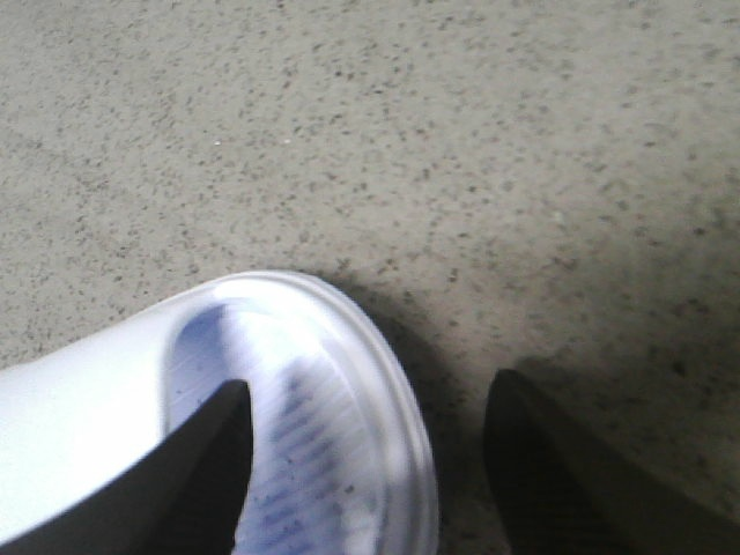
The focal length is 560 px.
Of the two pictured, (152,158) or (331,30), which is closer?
(331,30)

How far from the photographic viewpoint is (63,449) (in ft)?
0.404

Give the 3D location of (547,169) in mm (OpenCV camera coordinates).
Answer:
(44, -24, 143)

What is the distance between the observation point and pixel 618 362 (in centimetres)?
12.1

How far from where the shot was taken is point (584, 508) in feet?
0.236

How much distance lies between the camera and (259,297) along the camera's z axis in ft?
0.459

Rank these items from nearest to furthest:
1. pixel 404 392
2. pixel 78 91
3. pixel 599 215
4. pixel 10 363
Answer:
pixel 404 392 < pixel 599 215 < pixel 10 363 < pixel 78 91

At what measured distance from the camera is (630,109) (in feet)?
0.454

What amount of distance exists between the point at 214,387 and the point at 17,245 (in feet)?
0.522

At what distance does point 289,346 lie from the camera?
0.136 m

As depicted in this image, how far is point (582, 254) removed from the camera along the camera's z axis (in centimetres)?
13.2

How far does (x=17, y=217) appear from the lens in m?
0.251

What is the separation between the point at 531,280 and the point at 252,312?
69 mm

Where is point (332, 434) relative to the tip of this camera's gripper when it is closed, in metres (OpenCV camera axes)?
(-0.010, 0.005, 0.005)

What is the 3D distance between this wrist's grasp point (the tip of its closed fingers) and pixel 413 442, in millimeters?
11

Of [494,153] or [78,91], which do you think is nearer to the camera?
[494,153]

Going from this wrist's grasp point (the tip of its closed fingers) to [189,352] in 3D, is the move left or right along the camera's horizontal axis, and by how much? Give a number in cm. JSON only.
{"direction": "left", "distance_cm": 4.5}

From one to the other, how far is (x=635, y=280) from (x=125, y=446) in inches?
4.54

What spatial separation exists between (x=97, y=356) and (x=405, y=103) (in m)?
0.109

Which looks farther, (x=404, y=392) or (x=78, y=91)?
(x=78, y=91)

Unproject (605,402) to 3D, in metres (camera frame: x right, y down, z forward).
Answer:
(0.049, 0.029, 0.120)

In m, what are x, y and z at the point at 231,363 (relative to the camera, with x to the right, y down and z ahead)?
(-0.036, 0.025, 0.144)

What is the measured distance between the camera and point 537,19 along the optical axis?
16.0 centimetres

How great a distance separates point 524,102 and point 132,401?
12.2 centimetres

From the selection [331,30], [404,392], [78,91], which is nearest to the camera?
[404,392]

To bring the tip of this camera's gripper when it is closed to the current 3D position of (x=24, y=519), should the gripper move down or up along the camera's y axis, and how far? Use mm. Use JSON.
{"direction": "down", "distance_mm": 20}

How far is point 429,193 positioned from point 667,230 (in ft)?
0.196
